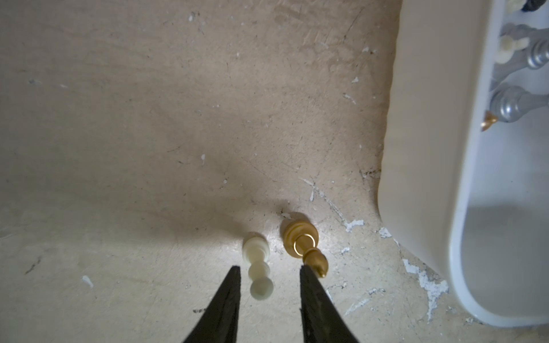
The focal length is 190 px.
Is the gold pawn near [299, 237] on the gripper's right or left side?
right

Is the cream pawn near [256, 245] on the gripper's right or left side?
left

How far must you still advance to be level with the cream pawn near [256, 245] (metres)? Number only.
0.032

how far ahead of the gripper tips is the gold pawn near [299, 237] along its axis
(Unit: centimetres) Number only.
3.2

